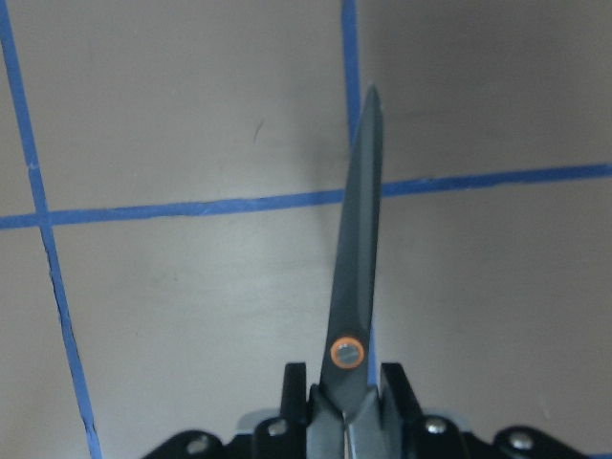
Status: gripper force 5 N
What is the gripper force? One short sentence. The gripper force is 5 N.
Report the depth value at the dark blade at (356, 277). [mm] 146 millimeters.
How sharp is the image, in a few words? Slightly soft and blurry
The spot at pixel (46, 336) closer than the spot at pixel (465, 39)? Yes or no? No.
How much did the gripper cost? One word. Unknown
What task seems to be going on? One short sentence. The gripper seems to be holding a dark, blade-like object over a surface with blue lines.
